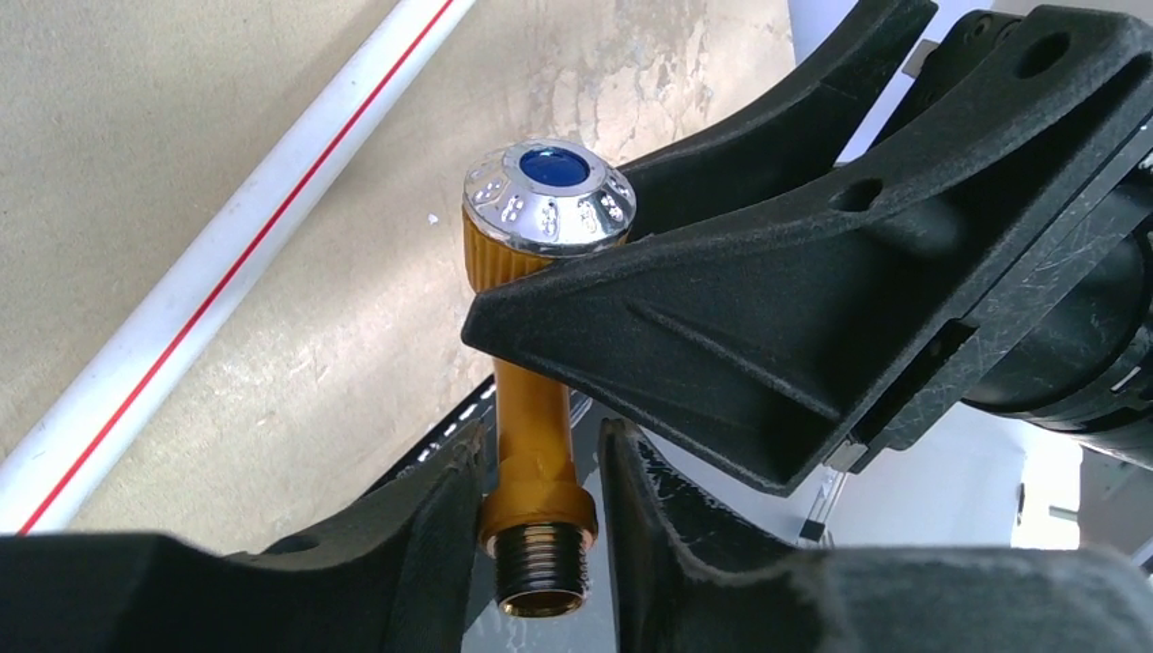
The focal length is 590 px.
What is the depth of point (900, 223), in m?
0.10
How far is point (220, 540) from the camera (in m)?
0.24
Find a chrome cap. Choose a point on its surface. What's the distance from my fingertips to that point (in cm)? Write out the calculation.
Where the fingertips would meet: pixel (554, 431), depth ≈ 14.8 cm
Chrome cap: pixel (549, 200), depth ≈ 12.0 cm
Forward = object depth - fingertip depth = 12.0 - 14.8 = -2.8 cm
Right of the fingertips ≈ 0.0 cm
Down from the fingertips ≈ -5.2 cm
Total distance = √(forward² + right² + down²) = √((-2.8)² + 0.0² + (-5.2)²) = 5.9 cm
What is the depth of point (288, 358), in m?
0.26
